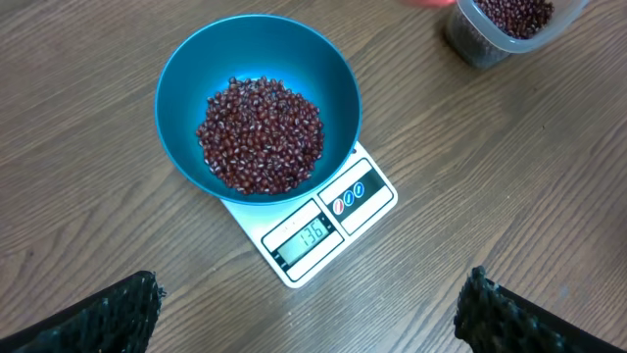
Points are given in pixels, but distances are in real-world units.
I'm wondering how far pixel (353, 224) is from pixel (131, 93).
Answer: Somewhere around 11.2 in.
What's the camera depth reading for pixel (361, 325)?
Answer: It's roughly 12.8 in from the lens.
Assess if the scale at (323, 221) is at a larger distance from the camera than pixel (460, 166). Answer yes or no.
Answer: No
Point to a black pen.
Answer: I can't spot any black pen.
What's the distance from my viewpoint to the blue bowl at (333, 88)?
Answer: 12.0 in or so.
